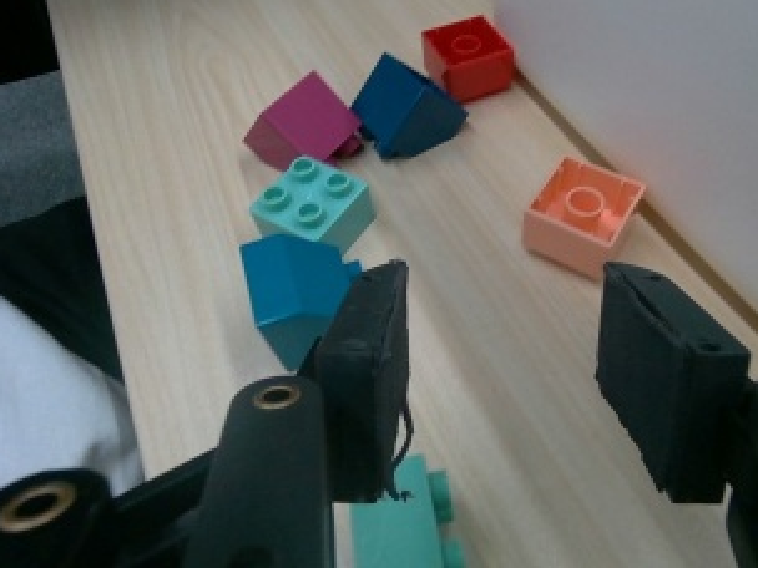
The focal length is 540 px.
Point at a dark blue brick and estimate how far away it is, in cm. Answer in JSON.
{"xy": [412, 103], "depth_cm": 21.3}
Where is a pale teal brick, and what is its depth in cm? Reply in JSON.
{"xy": [310, 200], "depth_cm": 18.9}
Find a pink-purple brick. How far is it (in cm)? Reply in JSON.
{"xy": [302, 120], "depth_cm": 21.3}
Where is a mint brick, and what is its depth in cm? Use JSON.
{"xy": [397, 524], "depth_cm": 12.0}
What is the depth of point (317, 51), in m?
0.280
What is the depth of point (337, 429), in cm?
7.4
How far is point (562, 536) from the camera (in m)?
0.146
